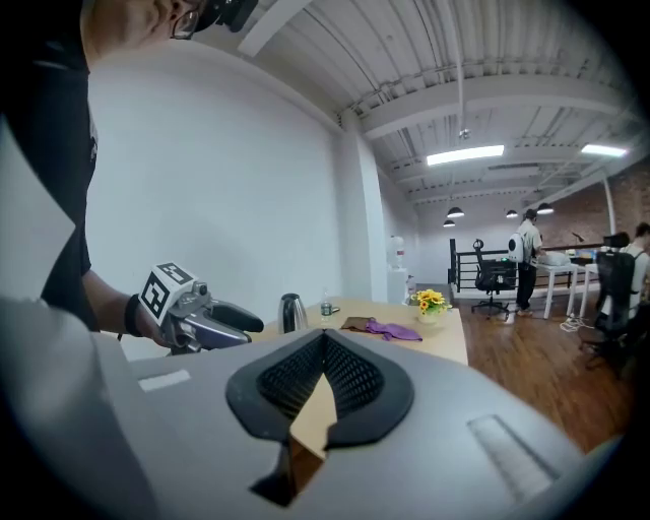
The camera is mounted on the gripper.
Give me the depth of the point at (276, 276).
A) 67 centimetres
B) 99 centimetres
B
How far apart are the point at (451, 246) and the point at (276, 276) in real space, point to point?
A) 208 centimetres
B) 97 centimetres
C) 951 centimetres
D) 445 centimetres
D
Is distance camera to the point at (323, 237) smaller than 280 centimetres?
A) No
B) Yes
B
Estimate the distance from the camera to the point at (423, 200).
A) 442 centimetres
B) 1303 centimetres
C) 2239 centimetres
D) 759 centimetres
A
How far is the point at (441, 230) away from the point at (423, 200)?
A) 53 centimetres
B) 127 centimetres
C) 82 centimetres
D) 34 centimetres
B
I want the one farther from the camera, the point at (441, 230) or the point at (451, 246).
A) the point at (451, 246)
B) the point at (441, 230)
B
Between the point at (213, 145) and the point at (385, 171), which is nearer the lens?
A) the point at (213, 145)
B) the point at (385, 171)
A
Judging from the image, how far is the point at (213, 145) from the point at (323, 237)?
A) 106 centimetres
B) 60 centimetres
A
